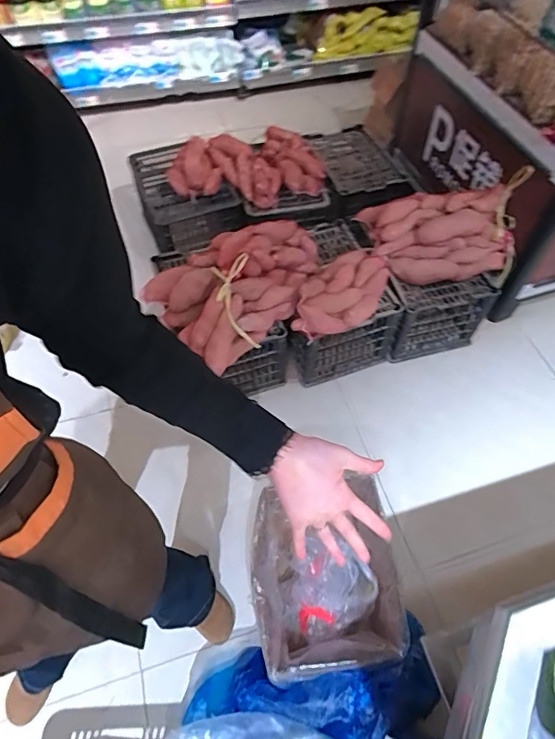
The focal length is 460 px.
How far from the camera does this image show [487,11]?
155.1cm

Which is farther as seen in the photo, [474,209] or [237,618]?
[474,209]

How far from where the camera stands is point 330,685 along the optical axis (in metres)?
0.988

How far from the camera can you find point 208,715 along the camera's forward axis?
3.547ft

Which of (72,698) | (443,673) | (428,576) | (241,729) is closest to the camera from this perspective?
(443,673)

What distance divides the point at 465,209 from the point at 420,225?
157 millimetres

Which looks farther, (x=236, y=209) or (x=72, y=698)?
(x=236, y=209)

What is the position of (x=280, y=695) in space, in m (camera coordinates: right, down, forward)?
(0.008, 0.717, 1.010)

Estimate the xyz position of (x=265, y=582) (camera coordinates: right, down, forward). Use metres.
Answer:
(-0.028, 0.525, 1.132)

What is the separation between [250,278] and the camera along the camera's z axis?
4.623 ft

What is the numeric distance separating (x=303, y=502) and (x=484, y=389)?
1.527 meters

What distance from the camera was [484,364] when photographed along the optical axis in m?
1.840

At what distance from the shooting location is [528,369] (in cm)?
182.8

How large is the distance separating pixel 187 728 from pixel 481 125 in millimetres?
2038

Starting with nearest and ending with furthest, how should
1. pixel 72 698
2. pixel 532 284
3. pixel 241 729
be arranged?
pixel 241 729
pixel 72 698
pixel 532 284

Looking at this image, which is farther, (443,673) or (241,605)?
(241,605)

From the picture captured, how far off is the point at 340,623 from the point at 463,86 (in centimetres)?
184.0

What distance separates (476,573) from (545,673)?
2.912 feet

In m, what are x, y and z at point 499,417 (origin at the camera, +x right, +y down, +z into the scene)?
(0.866, 0.187, 1.756)

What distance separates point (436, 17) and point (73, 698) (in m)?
2.753

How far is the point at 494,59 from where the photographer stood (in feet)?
5.126

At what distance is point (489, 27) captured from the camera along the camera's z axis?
5.140 ft

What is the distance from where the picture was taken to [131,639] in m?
0.654
